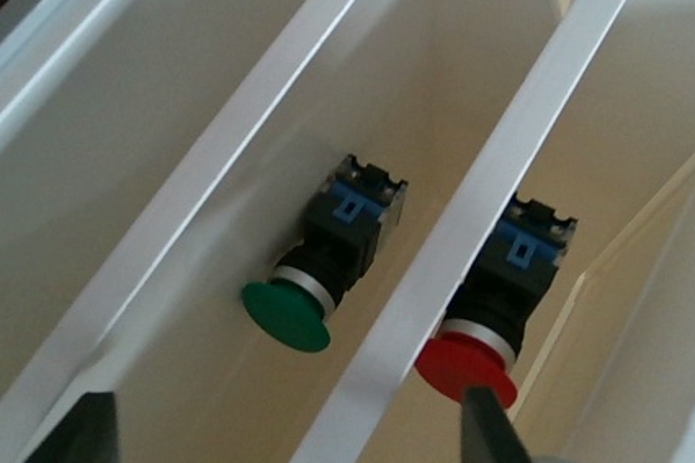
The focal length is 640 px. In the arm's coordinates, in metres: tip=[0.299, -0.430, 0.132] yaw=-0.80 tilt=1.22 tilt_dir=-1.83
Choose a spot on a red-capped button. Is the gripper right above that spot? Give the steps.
Red-capped button: at (471, 360)
Spot straight below the gripper: (13, 196)
Offset right in the picture ≈ 0.054 m
Offset up in the picture ≈ -0.049 m
Picture right, in the arm's axes = (cos(yaw), sin(yaw)) = (cos(-0.80), sin(-0.80)) = (0.697, -0.717)
Picture up, in the arm's axes = (-sin(yaw), cos(yaw)) = (0.717, 0.697)
Move = offset right · picture right + offset up · picture up = 0.054 · (0.697, -0.717) + (-0.049) · (0.717, 0.697) = (0.003, -0.073) m
Goal = tip + move = (0.299, -0.430) + (0.003, -0.073) = (0.302, -0.503) m
Distance to move = √(0.003² + (-0.073)²) = 0.073 m
Lined up (within 0.02 m)? 0.073 ≥ 0.02, so no
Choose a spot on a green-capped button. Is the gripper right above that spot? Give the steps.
Green-capped button: at (291, 314)
Spot straight below the gripper: (13, 196)
Offset right in the picture ≈ 0.034 m
Offset up in the picture ≈ -0.062 m
Picture right, in the arm's axes = (cos(yaw), sin(yaw)) = (cos(-0.80), sin(-0.80)) = (0.697, -0.717)
Picture up, in the arm's axes = (-sin(yaw), cos(yaw)) = (0.717, 0.697)
Move = offset right · picture right + offset up · picture up = 0.034 · (0.697, -0.717) + (-0.062) · (0.717, 0.697) = (-0.021, -0.068) m
Goal = tip + move = (0.299, -0.430) + (-0.021, -0.068) = (0.278, -0.498) m
Distance to move = √((-0.021)² + (-0.068)²) = 0.071 m
Lined up (within 0.02 m)? 0.071 ≥ 0.02, so no
